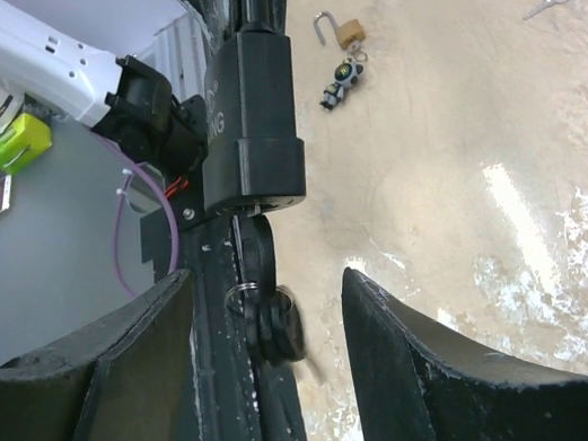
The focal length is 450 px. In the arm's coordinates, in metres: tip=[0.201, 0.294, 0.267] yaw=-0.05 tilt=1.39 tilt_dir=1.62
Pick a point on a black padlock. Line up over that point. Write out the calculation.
Black padlock: pixel (252, 128)
Where the gripper would land: (422, 379)
Gap right in the picture ~ 0.021 m, ignoring height (the point only appears left of the landing spot because of the viewpoint)
Gap up in the picture ~ 0.023 m
Picture right, in the arm's axes = (cos(yaw), sin(yaw)) = (cos(-0.05), sin(-0.05)) = (0.999, -0.050)
Picture up, in the arm's axes = (-sin(yaw), cos(yaw)) = (0.050, 0.999)
Move = gap right * picture right + gap up * picture up = 0.021 * (0.999, -0.050) + 0.023 * (0.050, 0.999) = (0.022, 0.022) m
Target = tip + move = (0.201, 0.294) + (0.022, 0.022) = (0.223, 0.316) m
Distance to move = sqrt(0.022**2 + 0.022**2) = 0.031 m
Lined up before the move (within 0.02 m)? 0.031 >= 0.02, so no
